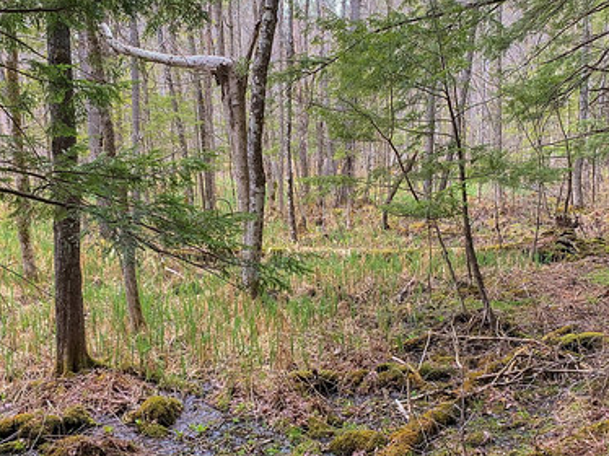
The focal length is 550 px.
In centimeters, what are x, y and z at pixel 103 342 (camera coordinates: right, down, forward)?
(-229, 131, 601)

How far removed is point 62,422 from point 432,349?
4150 millimetres

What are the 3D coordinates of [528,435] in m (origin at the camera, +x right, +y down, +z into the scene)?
(1.68, 1.58, 4.25)

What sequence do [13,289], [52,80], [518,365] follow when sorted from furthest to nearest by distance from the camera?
[13,289] → [518,365] → [52,80]

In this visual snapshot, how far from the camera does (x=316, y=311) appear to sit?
7.49m

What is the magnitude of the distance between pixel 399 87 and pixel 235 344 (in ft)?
11.6

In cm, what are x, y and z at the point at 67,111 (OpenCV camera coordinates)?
(-177, -86, 407)

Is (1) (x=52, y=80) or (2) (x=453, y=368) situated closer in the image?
(1) (x=52, y=80)

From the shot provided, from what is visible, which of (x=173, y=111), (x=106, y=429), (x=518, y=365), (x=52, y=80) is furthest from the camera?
(x=173, y=111)

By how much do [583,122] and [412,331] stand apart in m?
8.56

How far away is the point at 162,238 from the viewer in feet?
9.56

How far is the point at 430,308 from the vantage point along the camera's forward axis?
25.9 feet

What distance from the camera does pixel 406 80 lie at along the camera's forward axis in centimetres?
633

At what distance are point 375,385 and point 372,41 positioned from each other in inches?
146

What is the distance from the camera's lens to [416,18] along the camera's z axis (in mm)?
6938

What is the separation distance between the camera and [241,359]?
20.9ft

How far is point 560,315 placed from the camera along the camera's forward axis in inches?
272

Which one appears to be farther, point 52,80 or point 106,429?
point 106,429

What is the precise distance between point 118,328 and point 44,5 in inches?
168

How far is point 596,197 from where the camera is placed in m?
23.6

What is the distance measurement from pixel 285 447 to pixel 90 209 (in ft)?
9.26

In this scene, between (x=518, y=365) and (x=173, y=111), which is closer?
(x=518, y=365)

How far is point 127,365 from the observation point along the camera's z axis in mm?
5848
